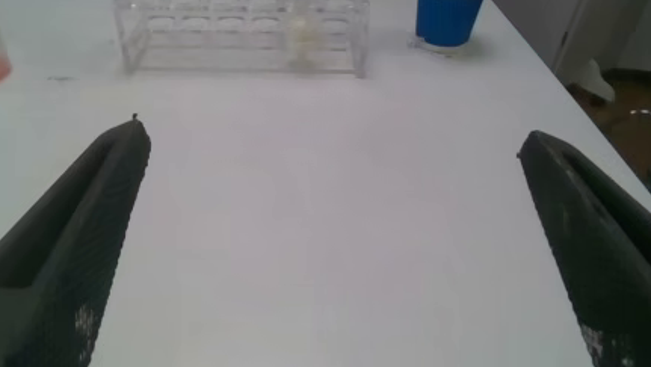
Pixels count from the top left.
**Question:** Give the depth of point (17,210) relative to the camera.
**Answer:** About 0.329 m.

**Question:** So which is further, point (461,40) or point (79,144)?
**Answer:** Point (461,40).

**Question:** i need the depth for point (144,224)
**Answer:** About 0.327 m.

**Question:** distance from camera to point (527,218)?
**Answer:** About 0.353 m.

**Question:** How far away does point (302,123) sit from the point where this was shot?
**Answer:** About 0.423 m.

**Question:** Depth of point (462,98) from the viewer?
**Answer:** About 0.466 m.

